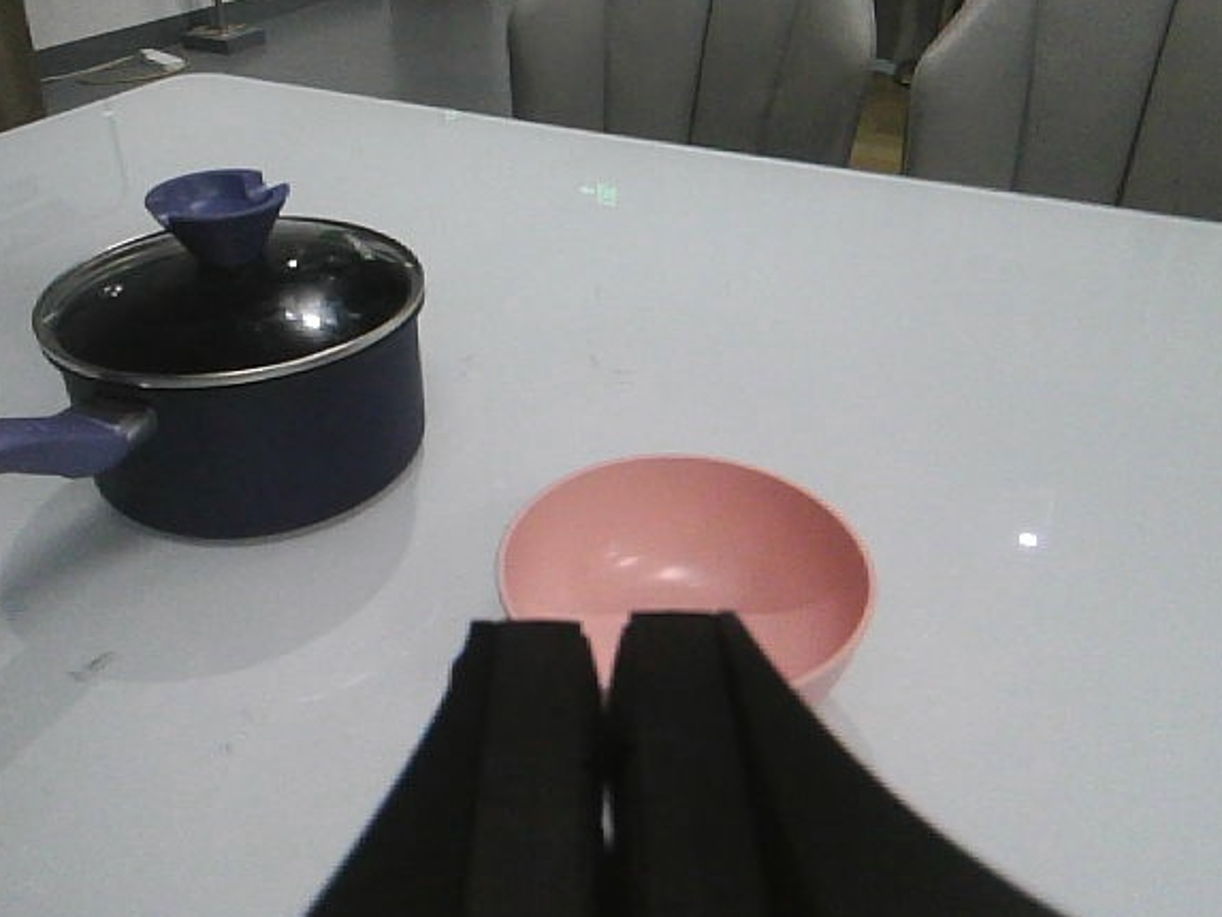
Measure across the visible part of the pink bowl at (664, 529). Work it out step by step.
Real size ~ 13.3 cm
Opposite edges: (499, 553), (871, 591)
Size in pixels = sqrt((871 - 499)**2 + (591 - 553)**2) = 374 px
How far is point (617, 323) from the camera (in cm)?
65.6
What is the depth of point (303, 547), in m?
0.471
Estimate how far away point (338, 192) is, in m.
0.847
